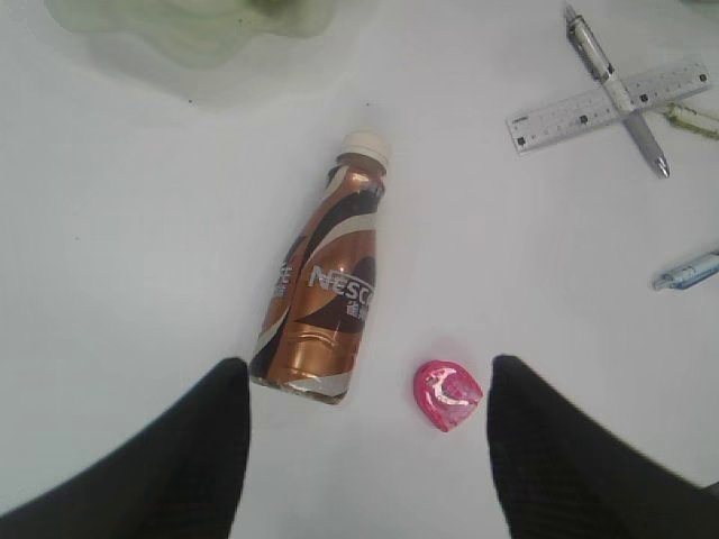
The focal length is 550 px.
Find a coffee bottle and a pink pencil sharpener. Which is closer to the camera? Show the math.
Coffee bottle: at (326, 303), depth ~ 29.9 cm
Pink pencil sharpener: at (447, 394), depth ~ 34.6 cm
Comparison: 29.9 < 34.6
Answer: coffee bottle
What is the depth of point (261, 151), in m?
0.367
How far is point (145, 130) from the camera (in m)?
0.356
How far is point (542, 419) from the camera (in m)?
0.090
